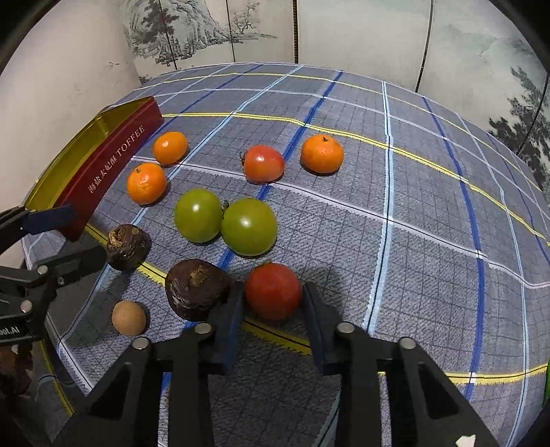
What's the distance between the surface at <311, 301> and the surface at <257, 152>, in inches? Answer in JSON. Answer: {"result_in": 4.7}
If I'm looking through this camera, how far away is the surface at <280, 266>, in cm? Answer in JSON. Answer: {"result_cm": 11.2}
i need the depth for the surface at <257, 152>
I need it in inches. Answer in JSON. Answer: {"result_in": 6.3}
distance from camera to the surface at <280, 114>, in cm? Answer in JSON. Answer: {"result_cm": 24.7}
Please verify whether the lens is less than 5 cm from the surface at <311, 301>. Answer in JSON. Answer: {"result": false}
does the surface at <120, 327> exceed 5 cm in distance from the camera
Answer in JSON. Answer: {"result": true}
